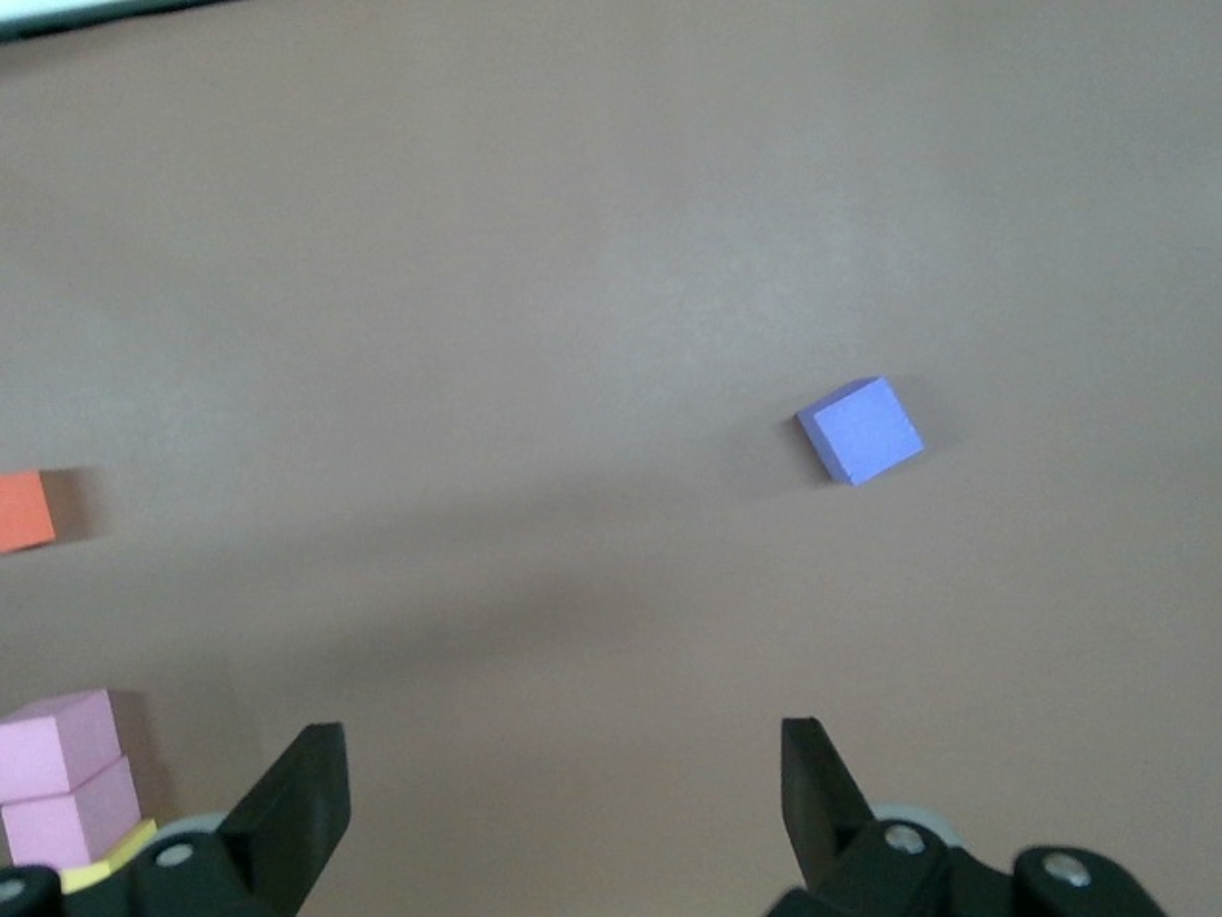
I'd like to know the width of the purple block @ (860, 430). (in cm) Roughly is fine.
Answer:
7 cm
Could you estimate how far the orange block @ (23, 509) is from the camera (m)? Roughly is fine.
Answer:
0.59 m
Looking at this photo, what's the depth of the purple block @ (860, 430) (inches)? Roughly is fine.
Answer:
21 in
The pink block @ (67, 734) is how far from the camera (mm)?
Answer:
571 mm
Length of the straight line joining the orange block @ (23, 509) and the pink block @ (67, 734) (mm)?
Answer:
182 mm
